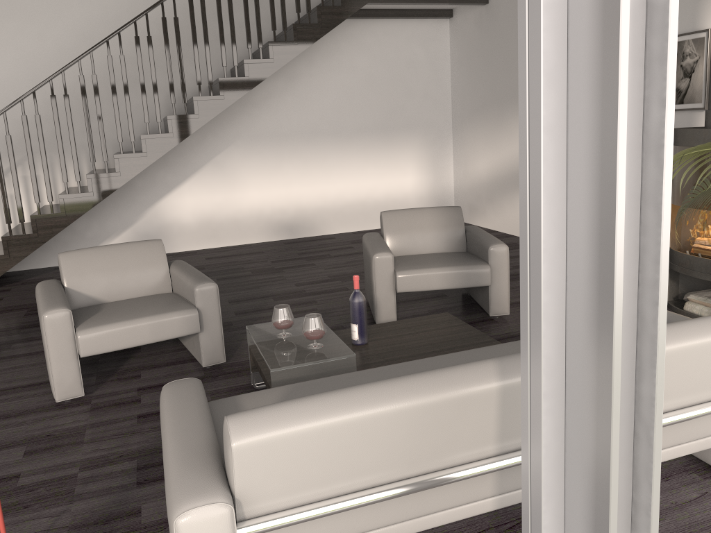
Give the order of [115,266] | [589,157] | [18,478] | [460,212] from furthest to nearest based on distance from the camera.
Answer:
[460,212] → [115,266] → [18,478] → [589,157]

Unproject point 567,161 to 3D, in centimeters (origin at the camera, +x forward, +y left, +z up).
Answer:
(114, -39, 15)

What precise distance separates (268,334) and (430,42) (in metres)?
5.97

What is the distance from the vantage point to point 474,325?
4.20 meters

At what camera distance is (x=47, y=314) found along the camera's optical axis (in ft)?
10.5

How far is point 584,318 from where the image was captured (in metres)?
1.15

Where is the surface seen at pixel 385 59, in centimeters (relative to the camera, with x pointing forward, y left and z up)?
(791, -38, 236)

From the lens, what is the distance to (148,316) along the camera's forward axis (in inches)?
134

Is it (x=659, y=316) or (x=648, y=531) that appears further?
(x=648, y=531)

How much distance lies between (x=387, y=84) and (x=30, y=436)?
20.2 feet

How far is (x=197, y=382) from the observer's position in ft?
7.11

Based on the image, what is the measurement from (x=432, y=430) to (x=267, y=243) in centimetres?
619

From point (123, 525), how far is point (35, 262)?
217 inches

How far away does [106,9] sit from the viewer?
6.78 meters

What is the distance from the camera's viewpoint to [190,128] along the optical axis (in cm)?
632

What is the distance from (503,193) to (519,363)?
5.87 meters

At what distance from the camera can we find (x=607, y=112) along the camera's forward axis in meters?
1.03

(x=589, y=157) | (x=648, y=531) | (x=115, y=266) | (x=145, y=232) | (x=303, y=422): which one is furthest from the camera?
(x=145, y=232)

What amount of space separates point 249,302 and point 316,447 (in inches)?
143

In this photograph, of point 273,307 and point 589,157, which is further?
point 273,307

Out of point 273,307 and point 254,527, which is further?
point 273,307

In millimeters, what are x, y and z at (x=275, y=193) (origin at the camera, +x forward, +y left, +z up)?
(7723, 998, 621)

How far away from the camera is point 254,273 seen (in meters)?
6.11
